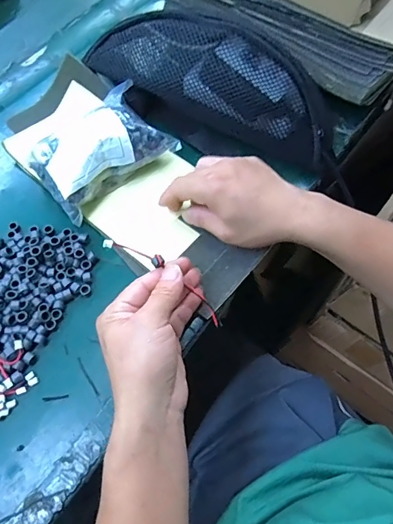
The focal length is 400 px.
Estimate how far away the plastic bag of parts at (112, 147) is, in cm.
42.1
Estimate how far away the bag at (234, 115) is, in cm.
42.2
